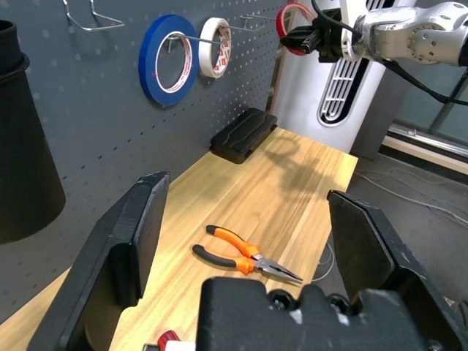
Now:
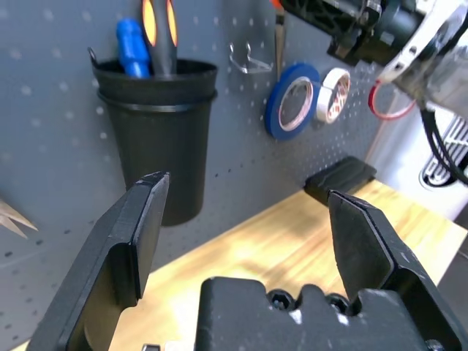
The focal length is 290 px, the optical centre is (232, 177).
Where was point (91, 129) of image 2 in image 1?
out of view
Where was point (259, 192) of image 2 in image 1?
[159, 165]
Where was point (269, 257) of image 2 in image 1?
[184, 227]
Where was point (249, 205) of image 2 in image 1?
hidden
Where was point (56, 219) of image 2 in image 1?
out of view
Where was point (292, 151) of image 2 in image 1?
[185, 114]
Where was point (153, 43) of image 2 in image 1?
out of view
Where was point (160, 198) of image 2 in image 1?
on the gripper
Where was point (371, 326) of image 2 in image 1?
on the gripper
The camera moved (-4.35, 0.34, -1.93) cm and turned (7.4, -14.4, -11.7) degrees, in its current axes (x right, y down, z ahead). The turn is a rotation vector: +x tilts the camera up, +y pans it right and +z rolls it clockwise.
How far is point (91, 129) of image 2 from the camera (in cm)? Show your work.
In image 1: out of view, so can't triangulate
Depth ≈ 25.0 cm
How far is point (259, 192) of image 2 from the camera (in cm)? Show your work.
In image 1: (159, 165)
Lens distortion: small
Without the rotation = (159, 165) rotated by (-7.4, 14.4, 11.7) degrees = (233, 195)
Shift in x = 233 − 259 = -26 px
Pixels from centre = 233 − 232 = 1 px
Depth = (focal length × move right − pixels from centre × move ahead) ÷ shift = (290 × (-4.35) − 1 × (-1.93)) ÷ (-26) = (-1261.5 − (-1.93)) ÷ (-26) = -1259.57 ÷ (-26) = 48.4 cm
